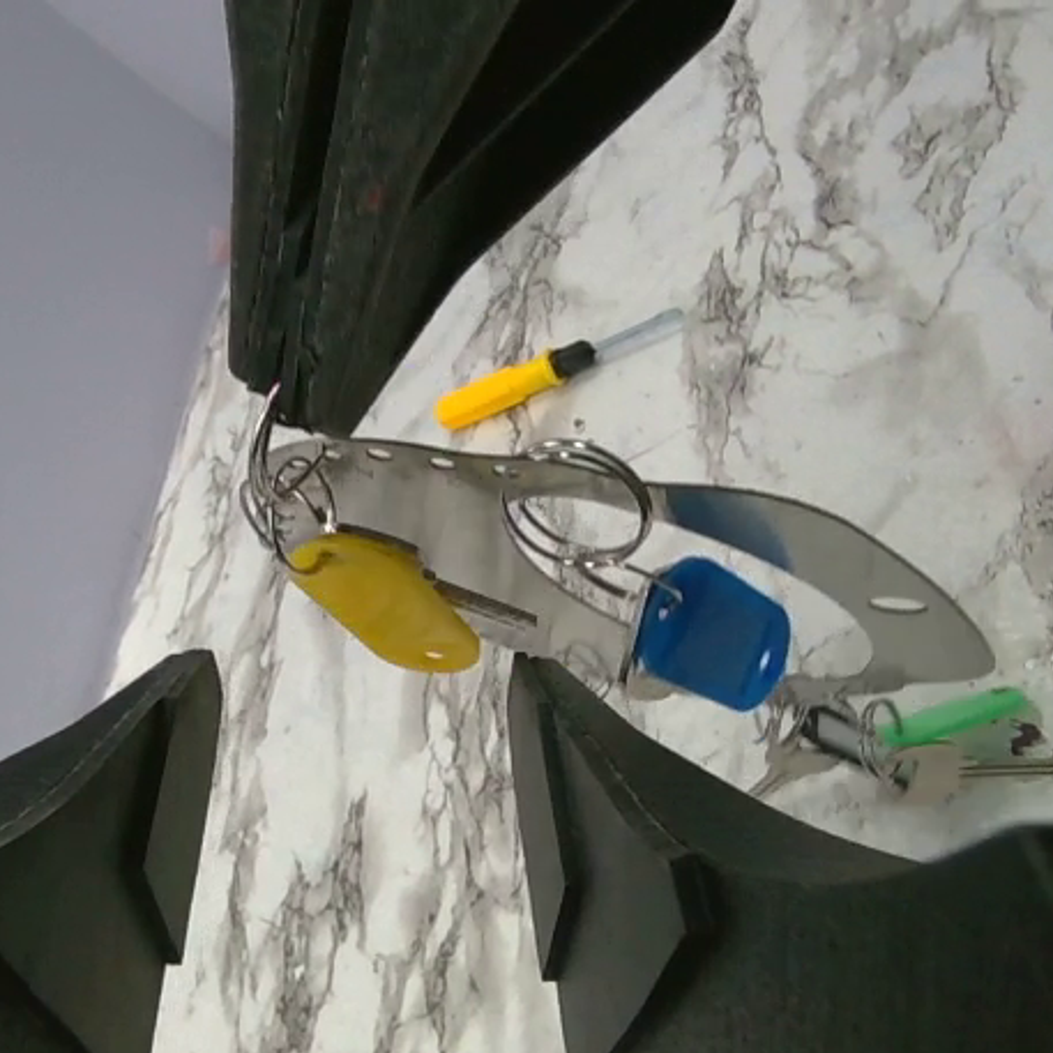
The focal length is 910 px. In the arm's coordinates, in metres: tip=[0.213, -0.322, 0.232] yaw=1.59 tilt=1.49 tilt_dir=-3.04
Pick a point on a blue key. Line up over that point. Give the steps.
Blue key: pixel (715, 634)
Where the gripper would land: (873, 890)
Offset right in the image: about 0.041 m (as if seen from straight overhead; perspective puts the point's pixel left of the landing spot)
Offset up in the image: about 0.009 m
Image right, in the arm's axes = (cos(yaw), sin(yaw)) = (cos(1.59), sin(1.59)) = (-0.019, 1.000)
Image up, in the arm's axes = (-sin(yaw), cos(yaw)) = (-1.000, -0.019)
Move = offset right * image right + offset up * image up = 0.041 * (-0.019, 1.000) + 0.009 * (-1.000, -0.019) = (-0.010, 0.041) m
Target = tip + move = (0.213, -0.322) + (-0.010, 0.041) = (0.203, -0.281) m
Length of the move = sqrt((-0.010)^2 + 0.041^2) = 0.042 m
Lined up before the move (within 0.02 m)? 0.042 >= 0.02, so no
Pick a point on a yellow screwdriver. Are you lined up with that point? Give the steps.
Yellow screwdriver: pixel (505, 385)
Where the gripper would land: (873, 890)
Offset right in the image: about -0.101 m
Offset up in the image: about 0.263 m
Image right, in the arm's axes = (cos(yaw), sin(yaw)) = (cos(1.59), sin(1.59)) = (-0.019, 1.000)
Image up, in the arm's axes = (-sin(yaw), cos(yaw)) = (-1.000, -0.019)
Move = offset right * image right + offset up * image up = -0.101 * (-0.019, 1.000) + 0.263 * (-1.000, -0.019) = (-0.261, -0.106) m
Target = tip + move = (0.213, -0.322) + (-0.261, -0.106) = (-0.048, -0.428) m
Length of the move = sqrt((-0.261)^2 + (-0.106)^2) = 0.282 m
Lined up (within 0.02 m)? 0.282 >= 0.02, so no
